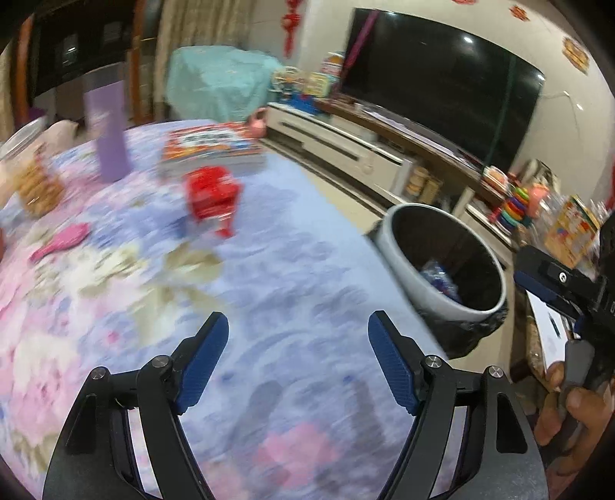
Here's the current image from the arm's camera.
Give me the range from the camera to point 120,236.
220 millimeters from the camera.
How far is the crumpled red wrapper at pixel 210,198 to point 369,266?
Close to 180 millimeters.
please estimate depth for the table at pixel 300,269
Looks like 228 millimeters.
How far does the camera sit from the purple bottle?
The camera is 242 millimeters from the purple bottle.
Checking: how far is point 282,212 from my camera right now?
289 millimeters from the camera.
